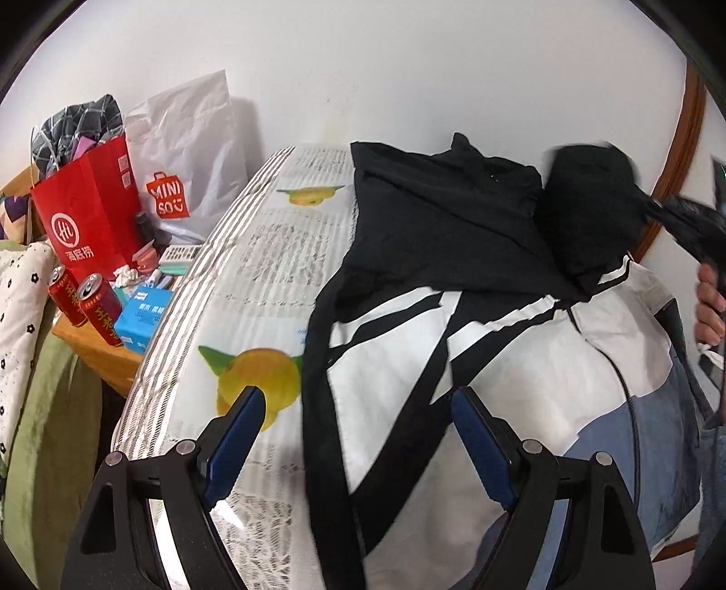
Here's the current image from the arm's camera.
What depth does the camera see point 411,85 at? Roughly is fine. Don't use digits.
thirty-seven centimetres

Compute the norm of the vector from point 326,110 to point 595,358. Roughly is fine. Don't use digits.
fifty-five centimetres

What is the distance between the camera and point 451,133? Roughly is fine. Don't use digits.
forty-three centimetres

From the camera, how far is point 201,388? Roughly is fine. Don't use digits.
sixteen centimetres

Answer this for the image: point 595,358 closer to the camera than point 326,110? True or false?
true

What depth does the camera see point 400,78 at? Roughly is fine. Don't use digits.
thirty-six centimetres

